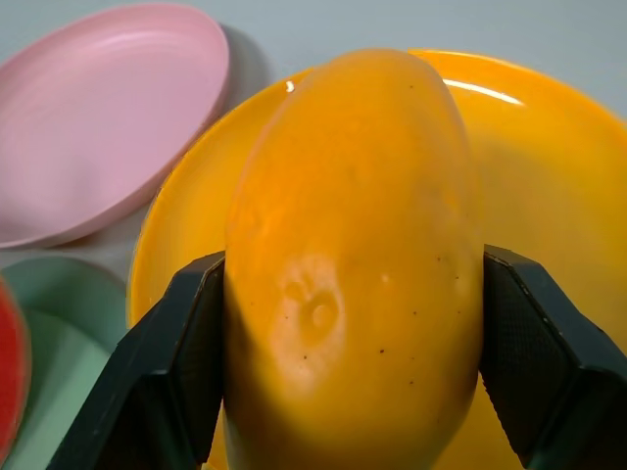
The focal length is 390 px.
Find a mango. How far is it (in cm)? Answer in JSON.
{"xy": [354, 278], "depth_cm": 6.6}
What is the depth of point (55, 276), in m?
0.186
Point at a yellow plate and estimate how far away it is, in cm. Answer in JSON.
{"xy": [550, 147], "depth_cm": 15.9}
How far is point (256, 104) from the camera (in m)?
0.192
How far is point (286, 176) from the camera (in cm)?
7.4
